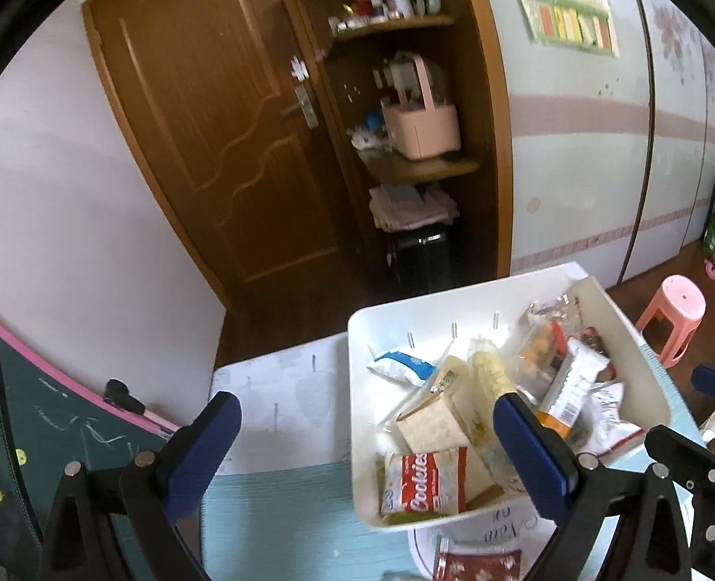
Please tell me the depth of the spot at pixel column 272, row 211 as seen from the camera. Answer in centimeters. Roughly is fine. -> 134
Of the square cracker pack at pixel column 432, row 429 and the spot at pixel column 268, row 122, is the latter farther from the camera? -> Yes
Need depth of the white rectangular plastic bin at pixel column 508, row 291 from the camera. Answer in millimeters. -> 342
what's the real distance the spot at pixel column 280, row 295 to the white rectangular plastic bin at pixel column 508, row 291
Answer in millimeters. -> 1437
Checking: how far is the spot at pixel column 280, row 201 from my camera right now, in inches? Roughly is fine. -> 52
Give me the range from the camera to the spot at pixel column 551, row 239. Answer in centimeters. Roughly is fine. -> 87
